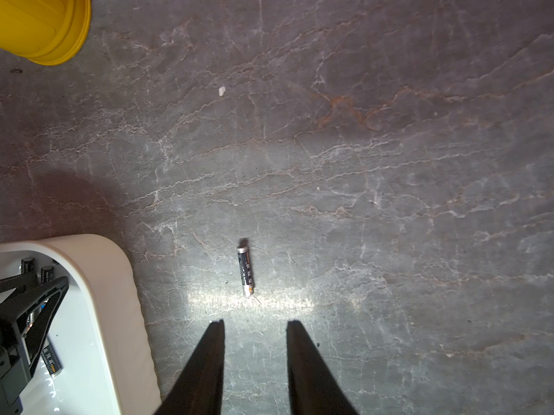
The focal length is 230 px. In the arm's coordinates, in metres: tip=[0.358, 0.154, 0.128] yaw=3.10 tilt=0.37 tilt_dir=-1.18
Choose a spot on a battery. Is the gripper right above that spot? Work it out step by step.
Battery: at (243, 249)
Spot straight below the gripper: (273, 246)
Offset right in the picture ≈ -0.026 m
Offset up in the picture ≈ -0.002 m
Picture right, in the arm's axes = (cos(yaw), sin(yaw)) = (cos(3.10), sin(3.10)) = (-0.999, 0.042)
Picture up, in the arm's axes = (-sin(yaw), cos(yaw)) = (-0.042, -0.999)
Move = offset right · picture right + offset up · picture up = -0.026 · (-0.999, 0.042) + (-0.002) · (-0.042, -0.999) = (0.026, 0.001) m
Target = tip + move = (0.358, 0.154) + (0.026, 0.001) = (0.384, 0.155) m
Distance to move = √(0.026² + 0.001²) = 0.026 m
Lined up (within 0.02 m)? 0.026 ≥ 0.02, so no
